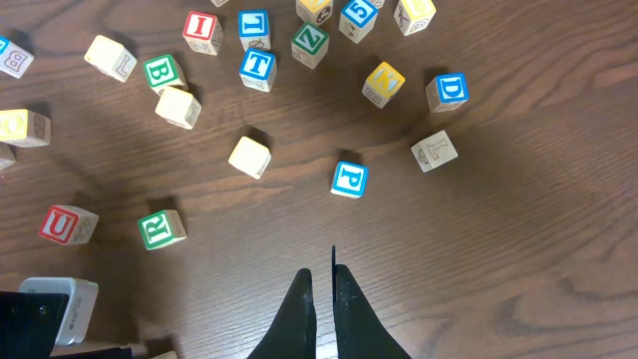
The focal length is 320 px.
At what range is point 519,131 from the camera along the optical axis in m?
0.366

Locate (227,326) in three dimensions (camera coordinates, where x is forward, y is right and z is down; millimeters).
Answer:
(322, -89, 149)

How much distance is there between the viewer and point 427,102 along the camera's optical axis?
1.204 feet

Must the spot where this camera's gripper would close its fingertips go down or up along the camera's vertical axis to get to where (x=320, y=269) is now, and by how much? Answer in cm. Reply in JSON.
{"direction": "down", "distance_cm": 6.0}

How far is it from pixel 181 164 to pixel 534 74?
41.7cm

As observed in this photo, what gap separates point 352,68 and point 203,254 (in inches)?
10.26

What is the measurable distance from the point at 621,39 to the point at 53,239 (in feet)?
2.176

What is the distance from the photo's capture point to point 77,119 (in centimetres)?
34.8

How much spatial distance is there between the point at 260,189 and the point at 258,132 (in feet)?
0.209

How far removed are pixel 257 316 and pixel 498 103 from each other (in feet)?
1.165

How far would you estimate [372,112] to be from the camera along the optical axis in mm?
363

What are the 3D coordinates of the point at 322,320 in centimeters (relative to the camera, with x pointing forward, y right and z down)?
(32.7, 0.6, 14.4)

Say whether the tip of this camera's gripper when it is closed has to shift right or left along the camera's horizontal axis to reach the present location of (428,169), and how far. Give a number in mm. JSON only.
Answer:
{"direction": "right", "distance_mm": 117}

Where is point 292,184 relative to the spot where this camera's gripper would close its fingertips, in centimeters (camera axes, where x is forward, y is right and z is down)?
(25.2, -2.5, -2.7)

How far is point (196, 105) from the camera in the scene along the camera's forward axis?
33.9cm

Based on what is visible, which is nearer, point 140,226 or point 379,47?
point 140,226

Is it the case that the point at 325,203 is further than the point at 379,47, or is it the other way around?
the point at 379,47

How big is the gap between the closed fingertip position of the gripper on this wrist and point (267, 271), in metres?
0.250

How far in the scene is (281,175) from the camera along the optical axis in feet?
1.141

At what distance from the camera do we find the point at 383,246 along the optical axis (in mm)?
341

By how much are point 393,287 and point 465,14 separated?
0.331 metres

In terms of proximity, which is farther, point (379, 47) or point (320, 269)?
point (379, 47)

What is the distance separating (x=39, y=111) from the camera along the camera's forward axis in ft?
1.141

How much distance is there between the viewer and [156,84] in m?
0.325

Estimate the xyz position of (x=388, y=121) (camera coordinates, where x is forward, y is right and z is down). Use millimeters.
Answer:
(362, 81, -64)
